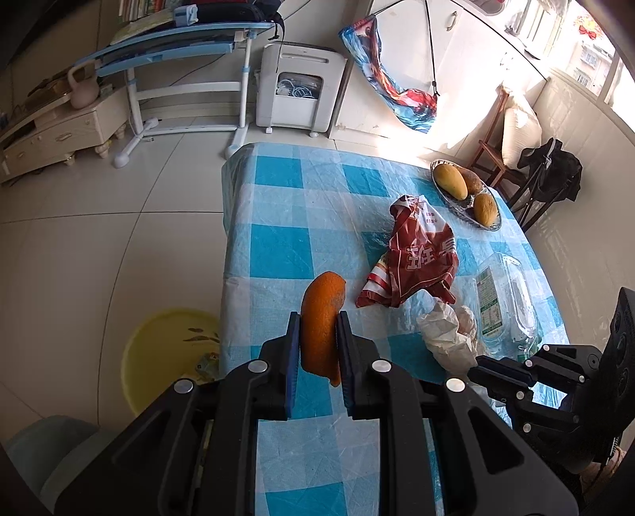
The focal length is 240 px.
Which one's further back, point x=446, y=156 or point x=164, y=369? Point x=446, y=156
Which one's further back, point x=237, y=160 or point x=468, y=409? Point x=237, y=160
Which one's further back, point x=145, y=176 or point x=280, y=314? Point x=145, y=176
